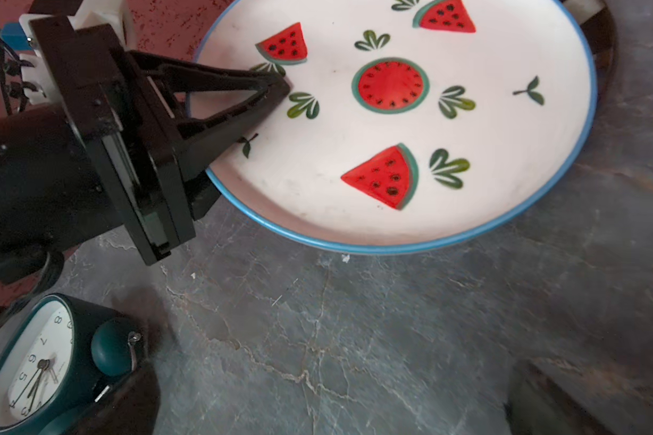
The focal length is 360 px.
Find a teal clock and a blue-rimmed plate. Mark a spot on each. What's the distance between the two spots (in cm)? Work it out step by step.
Teal clock: pixel (48, 376), depth ≈ 24.8 cm
Blue-rimmed plate: pixel (427, 128), depth ≈ 18.3 cm
Difference in the image plane ≈ 28.7 cm
Depth difference = 24.8 - 18.3 = 6.5 cm
Total distance = sqrt(difference in the image plane^2 + depth difference^2) = sqrt(28.7^2 + 6.5^2) = 29.4 cm
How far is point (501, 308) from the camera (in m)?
0.192
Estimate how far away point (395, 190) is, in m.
0.166
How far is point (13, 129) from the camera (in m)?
0.135
